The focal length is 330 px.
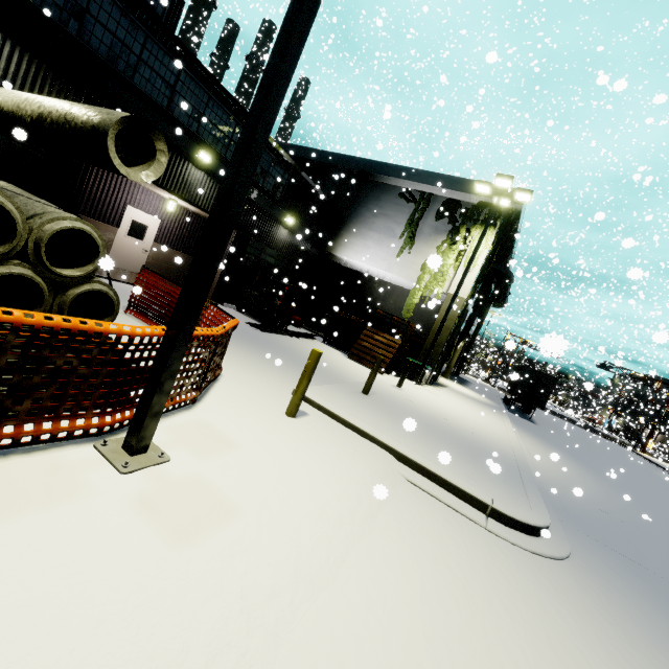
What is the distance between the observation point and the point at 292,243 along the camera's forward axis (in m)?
19.0

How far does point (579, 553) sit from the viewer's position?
585 centimetres

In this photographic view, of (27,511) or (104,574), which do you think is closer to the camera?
(104,574)

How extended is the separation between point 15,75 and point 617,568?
1634cm

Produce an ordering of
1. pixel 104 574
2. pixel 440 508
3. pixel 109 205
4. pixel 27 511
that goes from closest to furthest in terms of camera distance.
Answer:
pixel 104 574 < pixel 27 511 < pixel 440 508 < pixel 109 205

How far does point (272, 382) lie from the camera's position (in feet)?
25.0

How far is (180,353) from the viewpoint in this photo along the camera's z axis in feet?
10.8

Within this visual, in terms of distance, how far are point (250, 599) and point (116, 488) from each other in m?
1.47

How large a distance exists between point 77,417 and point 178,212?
13.9 metres

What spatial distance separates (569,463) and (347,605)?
1530 cm

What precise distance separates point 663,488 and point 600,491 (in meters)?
12.6

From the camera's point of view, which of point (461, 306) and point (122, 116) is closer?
point (122, 116)

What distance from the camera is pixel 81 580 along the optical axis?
208 centimetres

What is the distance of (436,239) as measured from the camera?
61.2 feet

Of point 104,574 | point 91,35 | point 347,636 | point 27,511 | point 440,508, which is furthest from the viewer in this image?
point 91,35

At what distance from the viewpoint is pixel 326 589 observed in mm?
2930

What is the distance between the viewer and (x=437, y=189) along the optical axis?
18234mm

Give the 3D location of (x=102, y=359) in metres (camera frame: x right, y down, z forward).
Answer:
(-2.16, 0.23, 3.12)

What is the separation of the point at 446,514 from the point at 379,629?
2.80 metres

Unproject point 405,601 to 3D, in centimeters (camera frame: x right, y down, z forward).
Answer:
(67, 252, 316)

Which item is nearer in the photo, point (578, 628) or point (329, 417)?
point (578, 628)

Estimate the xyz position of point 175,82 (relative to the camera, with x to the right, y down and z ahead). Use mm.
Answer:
(-5209, -8248, 10930)

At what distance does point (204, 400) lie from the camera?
5.24 m
